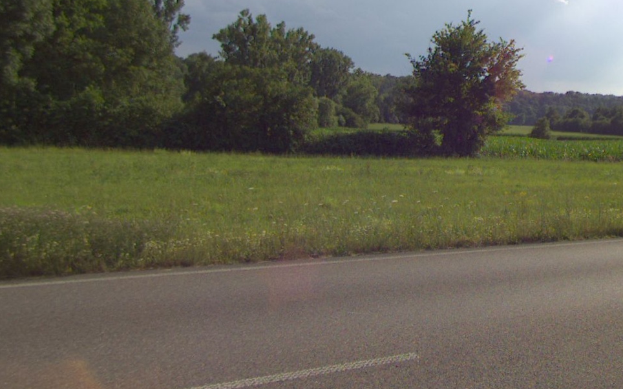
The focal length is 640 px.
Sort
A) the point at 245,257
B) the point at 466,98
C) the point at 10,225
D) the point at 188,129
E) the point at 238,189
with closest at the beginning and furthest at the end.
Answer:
the point at 10,225 < the point at 245,257 < the point at 238,189 < the point at 188,129 < the point at 466,98

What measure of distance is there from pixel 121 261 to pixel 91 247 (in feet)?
1.40

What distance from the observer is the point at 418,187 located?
16.2 m

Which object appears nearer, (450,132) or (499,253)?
(499,253)

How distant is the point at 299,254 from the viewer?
851 cm

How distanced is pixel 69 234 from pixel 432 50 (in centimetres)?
3488

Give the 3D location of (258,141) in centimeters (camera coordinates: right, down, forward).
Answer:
(-305, -311, 3942)

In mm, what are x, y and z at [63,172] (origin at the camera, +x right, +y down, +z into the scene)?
(-6160, -578, 17793)

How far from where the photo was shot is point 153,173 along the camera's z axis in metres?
17.9

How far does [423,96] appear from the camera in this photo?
40.5 metres

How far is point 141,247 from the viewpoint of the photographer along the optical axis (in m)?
8.25

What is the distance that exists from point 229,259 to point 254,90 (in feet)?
107

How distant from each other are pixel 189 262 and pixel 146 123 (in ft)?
106

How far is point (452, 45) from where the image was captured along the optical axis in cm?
4122

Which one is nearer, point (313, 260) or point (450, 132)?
point (313, 260)

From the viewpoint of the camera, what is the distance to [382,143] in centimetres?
4038

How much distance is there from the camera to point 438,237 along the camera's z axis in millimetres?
9743

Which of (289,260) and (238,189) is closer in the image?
(289,260)

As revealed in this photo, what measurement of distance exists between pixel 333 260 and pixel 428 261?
1.21 m

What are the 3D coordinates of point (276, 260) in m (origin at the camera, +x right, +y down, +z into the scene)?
(-0.40, 0.78, 8.21)

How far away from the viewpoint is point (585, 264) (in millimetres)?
7644

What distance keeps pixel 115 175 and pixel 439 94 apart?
3069 cm

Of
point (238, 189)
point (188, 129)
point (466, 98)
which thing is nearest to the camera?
point (238, 189)
